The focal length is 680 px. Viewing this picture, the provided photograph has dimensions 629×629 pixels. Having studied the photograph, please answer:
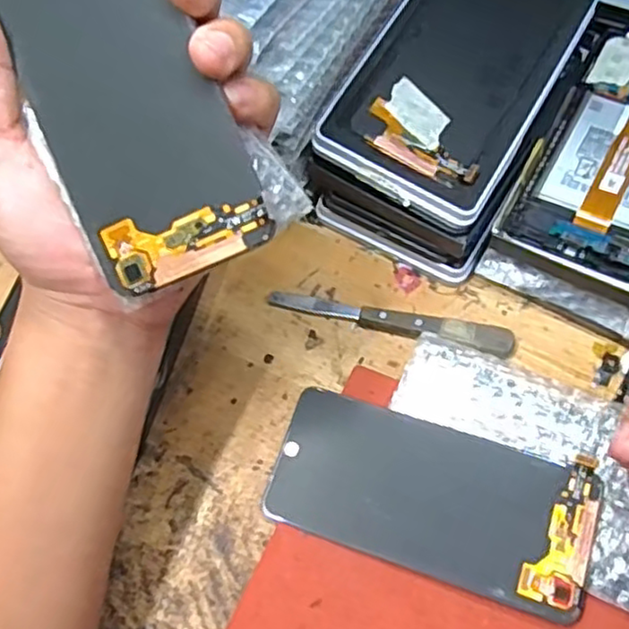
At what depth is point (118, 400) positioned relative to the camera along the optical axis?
0.280 metres

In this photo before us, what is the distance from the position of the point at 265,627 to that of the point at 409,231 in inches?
8.46

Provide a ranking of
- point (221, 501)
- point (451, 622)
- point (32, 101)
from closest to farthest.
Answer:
point (32, 101), point (451, 622), point (221, 501)

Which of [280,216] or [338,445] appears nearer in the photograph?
[280,216]

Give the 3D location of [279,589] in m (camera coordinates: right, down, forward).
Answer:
(-0.017, 0.131, 0.326)

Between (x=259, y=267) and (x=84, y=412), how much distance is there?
15.8 cm

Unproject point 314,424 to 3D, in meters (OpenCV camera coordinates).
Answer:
(0.000, 0.057, 0.353)

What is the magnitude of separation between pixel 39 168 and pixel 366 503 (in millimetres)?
216

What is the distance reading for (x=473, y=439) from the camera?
34.1 cm

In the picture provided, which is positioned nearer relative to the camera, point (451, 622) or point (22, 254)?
point (22, 254)

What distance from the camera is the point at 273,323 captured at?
388 millimetres

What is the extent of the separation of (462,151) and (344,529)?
0.208m

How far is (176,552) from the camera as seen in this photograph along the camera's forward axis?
0.339 metres

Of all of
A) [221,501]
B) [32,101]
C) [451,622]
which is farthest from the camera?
[221,501]

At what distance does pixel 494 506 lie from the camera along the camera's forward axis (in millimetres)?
329

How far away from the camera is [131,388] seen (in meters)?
0.284

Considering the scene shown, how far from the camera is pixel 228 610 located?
327mm

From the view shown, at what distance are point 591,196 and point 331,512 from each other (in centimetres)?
21.2

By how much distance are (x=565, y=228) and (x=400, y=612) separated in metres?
0.206

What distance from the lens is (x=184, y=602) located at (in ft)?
1.078

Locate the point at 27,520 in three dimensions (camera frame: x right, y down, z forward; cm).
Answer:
(-11.2, 8.1, 26.7)

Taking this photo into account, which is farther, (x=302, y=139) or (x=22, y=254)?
(x=302, y=139)

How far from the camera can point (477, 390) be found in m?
0.351
